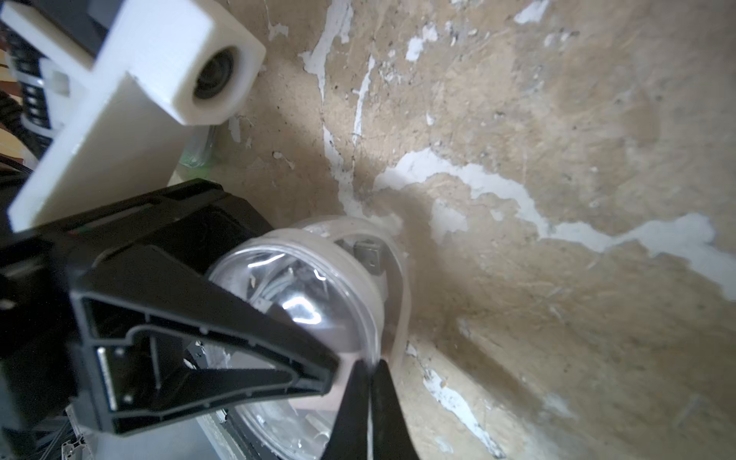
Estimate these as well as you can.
Prompt: What distance is the point at (65, 337) from the camera at (m)? Roughly is fine.
Response: It's 0.08 m away.

Prompt: the camera and the point at (473, 181) more than 0.22 m apart? (Y/N)
Response: N

Prompt: How far from the point at (567, 242) is the point at (534, 253) (m)? Roughly is fine.
Response: Roughly 0.01 m in a straight line.

Prompt: How far does the camera sit from the point at (438, 289) (m)? Roughly is fine.
Response: Estimated at 0.11 m.

Prompt: From where this photo was taken, how far away is the point at (534, 253) (m)? Roughly is fine.
Response: 0.09 m, roughly.

Prompt: How far off is the point at (567, 242) from whoever took this picture (m)? Roughly is fine.
Response: 0.09 m, roughly.

